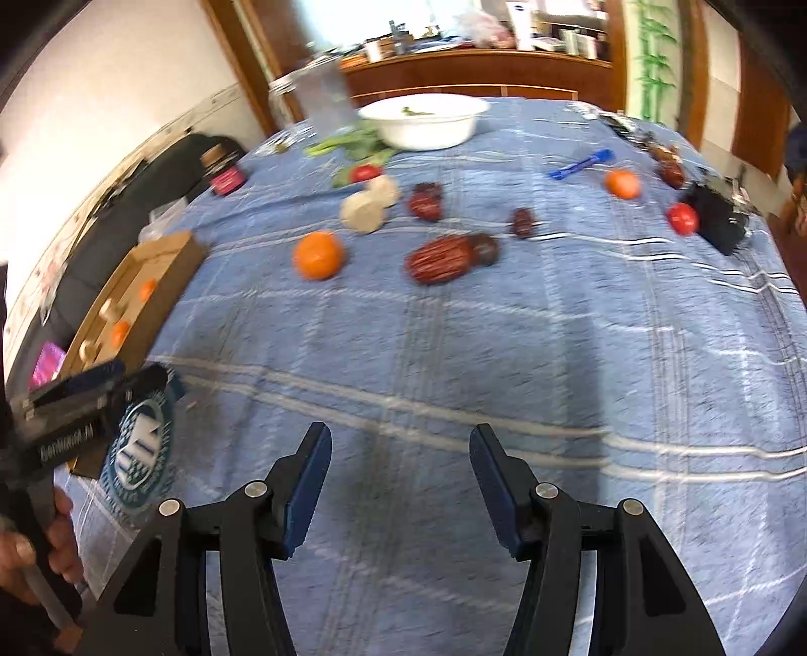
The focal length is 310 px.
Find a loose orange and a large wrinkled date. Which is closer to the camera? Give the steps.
Loose orange: at (319, 255), depth ≈ 20.7 cm
Large wrinkled date: at (442, 260), depth ≈ 18.4 cm
Comparison: 18.4 < 20.7
Closer: large wrinkled date
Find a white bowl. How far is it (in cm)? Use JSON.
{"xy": [424, 121], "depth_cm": 25.9}
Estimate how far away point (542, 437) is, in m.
0.133
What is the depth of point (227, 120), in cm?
108.6
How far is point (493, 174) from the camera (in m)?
0.230
